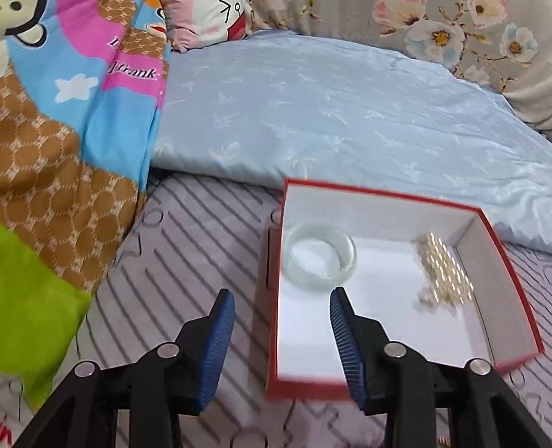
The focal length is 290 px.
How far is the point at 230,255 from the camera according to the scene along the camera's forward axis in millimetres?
275

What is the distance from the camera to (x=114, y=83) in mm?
350

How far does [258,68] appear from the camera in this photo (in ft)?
1.859

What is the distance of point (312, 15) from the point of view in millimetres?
809

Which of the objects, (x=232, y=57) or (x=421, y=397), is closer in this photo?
(x=421, y=397)

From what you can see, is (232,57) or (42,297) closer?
(42,297)

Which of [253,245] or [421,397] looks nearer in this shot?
[421,397]

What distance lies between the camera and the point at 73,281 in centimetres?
26.2

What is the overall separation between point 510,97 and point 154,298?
1.282m

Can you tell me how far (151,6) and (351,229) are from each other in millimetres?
702

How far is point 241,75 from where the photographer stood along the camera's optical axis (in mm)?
526

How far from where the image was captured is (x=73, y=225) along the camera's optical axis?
0.925 feet

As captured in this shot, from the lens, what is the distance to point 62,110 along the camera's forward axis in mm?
259

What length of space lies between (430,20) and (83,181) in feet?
3.529

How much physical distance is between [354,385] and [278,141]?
12.70 inches

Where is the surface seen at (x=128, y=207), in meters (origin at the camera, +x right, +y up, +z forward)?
(-0.169, 0.019, 0.306)

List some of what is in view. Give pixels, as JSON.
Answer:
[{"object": "bangle", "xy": [320, 260]}]

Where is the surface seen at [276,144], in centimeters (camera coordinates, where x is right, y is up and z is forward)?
(0.0, 9.8, 35.2)
